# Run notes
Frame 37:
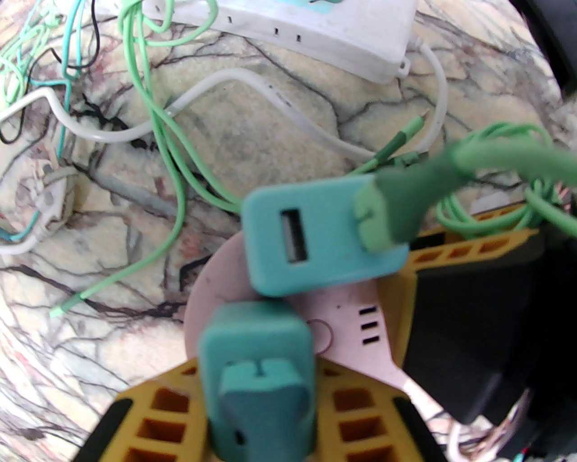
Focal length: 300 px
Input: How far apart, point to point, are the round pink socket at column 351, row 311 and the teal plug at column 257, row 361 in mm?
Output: Estimated: 56 millimetres.
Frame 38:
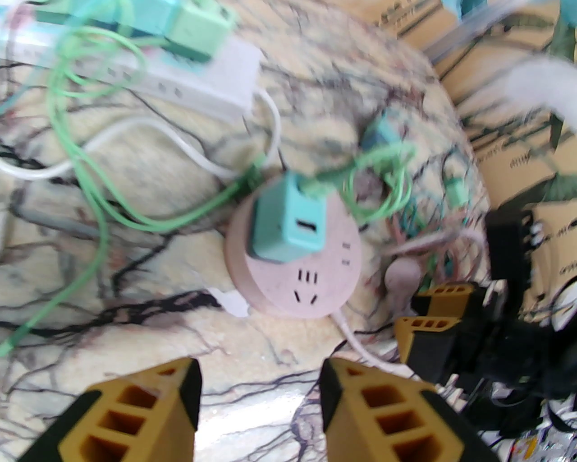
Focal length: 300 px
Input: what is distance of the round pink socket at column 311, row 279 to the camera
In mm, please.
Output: Roughly 195 millimetres from the viewpoint.
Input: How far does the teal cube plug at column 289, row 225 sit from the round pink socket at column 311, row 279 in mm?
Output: Estimated: 66 millimetres.
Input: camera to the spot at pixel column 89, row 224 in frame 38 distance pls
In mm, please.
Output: It's roughly 164 millimetres from the lens.
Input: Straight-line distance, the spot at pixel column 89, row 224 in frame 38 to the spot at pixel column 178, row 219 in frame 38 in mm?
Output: About 59 millimetres.
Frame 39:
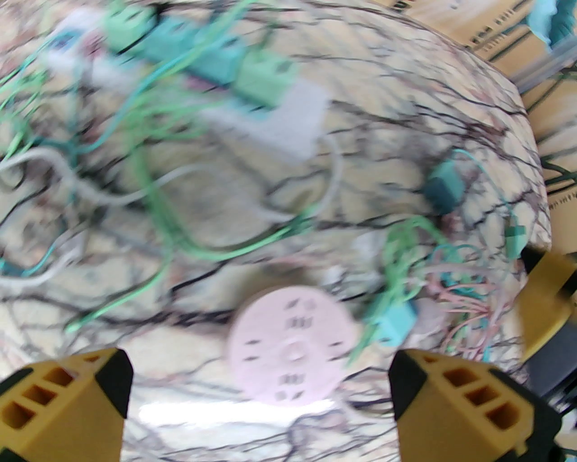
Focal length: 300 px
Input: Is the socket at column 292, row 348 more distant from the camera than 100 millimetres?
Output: yes
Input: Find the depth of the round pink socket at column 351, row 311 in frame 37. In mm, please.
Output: The round pink socket at column 351, row 311 in frame 37 sits about 107 millimetres away.
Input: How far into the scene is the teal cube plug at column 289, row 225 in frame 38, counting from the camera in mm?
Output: The camera is 143 millimetres from the teal cube plug at column 289, row 225 in frame 38.
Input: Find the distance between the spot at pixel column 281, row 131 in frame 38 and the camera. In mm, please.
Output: Its depth is about 258 millimetres.
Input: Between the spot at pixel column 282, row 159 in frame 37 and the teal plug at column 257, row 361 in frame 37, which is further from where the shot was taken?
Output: The spot at pixel column 282, row 159 in frame 37.
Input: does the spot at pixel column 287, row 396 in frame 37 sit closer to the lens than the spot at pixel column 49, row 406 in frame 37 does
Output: yes
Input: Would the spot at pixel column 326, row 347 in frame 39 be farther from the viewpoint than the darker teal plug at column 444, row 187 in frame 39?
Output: no
